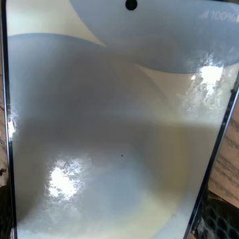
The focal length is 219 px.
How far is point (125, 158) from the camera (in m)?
0.09
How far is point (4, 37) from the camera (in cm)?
7.2
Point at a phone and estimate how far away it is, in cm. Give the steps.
Position in the image: (113, 121)
Opposite edges: (7, 120), (227, 120)
Size in the image = 227 - 7 = 220 px
Real size: about 8.3 cm
Depth = focal length * real size / size in the image = 219 * 8.3 / 220 = 8.3 cm
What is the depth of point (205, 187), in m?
0.09
